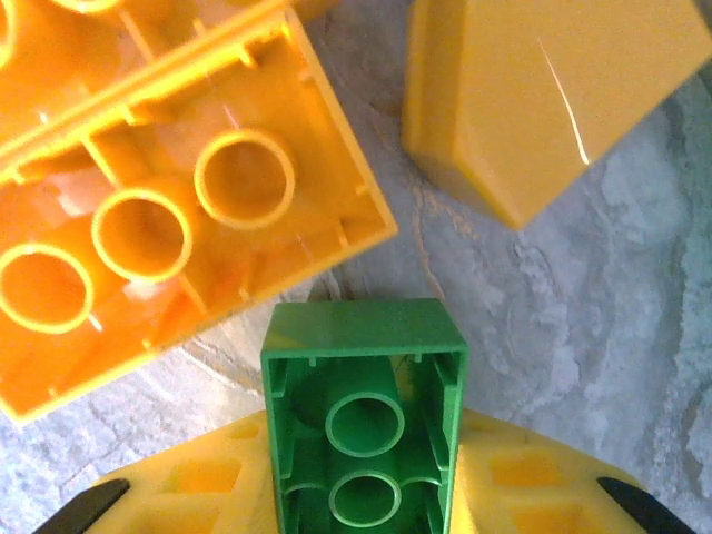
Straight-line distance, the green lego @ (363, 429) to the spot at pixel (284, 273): 1.3 inches.
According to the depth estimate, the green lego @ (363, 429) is 3.0 inches from the camera.
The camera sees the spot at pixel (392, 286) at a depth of 3.5 inches.
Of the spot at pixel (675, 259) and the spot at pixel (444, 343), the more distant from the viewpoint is the spot at pixel (675, 259).
